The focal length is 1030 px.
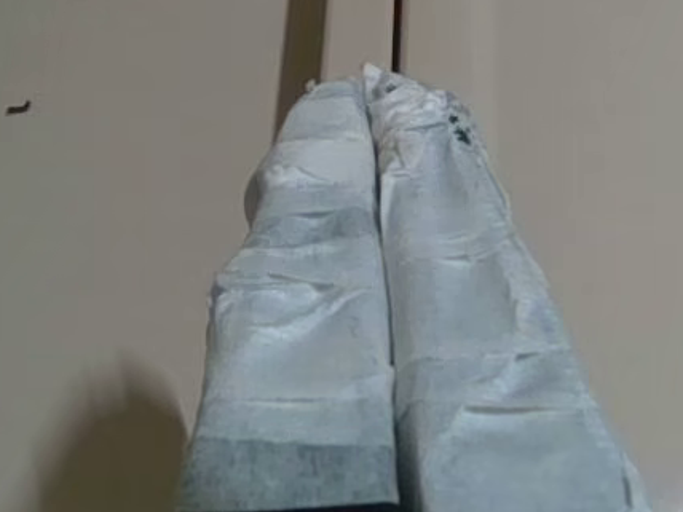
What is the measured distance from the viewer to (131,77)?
25.2cm

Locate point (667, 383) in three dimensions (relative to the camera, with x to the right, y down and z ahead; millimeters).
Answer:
(69, 26, 225)

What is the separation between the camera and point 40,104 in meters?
0.247

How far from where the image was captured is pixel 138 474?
0.700 ft

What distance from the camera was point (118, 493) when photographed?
0.695ft

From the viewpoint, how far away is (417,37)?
25.1 cm

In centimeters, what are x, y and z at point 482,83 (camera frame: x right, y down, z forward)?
(3.4, -4.3, 25.3)

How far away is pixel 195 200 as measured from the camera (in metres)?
0.238

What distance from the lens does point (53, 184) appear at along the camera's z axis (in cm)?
23.9

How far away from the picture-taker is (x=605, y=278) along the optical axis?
0.766 feet

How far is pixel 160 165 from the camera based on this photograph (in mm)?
242

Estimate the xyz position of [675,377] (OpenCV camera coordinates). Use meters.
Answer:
(0.071, 0.025, 0.225)
